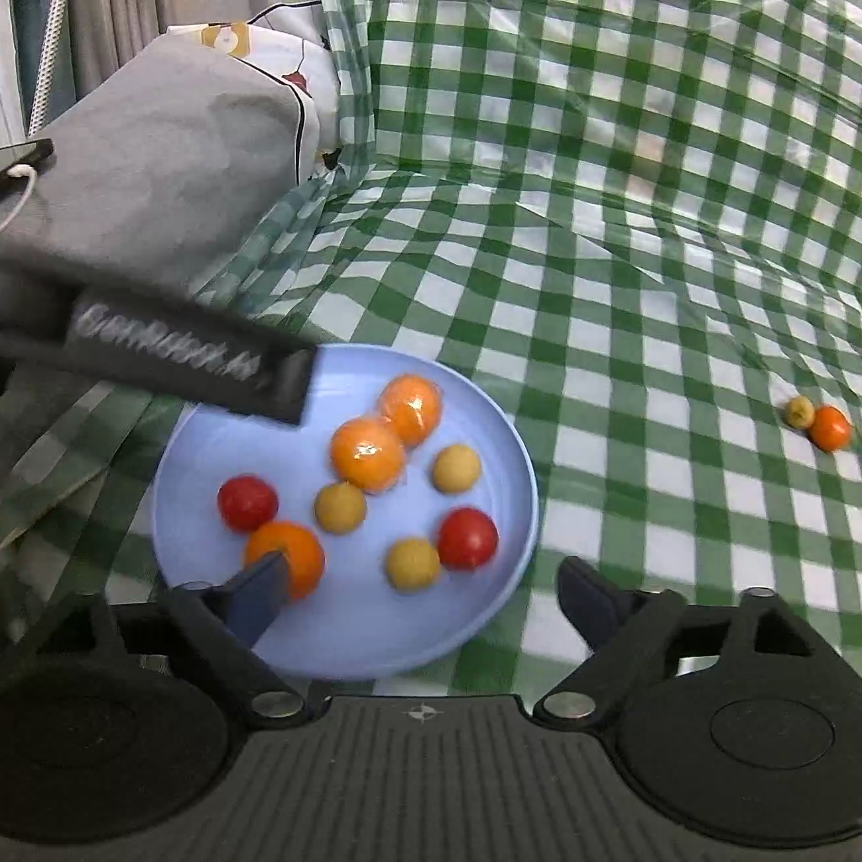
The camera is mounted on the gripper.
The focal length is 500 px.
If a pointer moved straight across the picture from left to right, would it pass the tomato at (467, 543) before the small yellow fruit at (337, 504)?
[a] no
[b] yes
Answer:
a
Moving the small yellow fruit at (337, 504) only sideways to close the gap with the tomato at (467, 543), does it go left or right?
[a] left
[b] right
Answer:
b
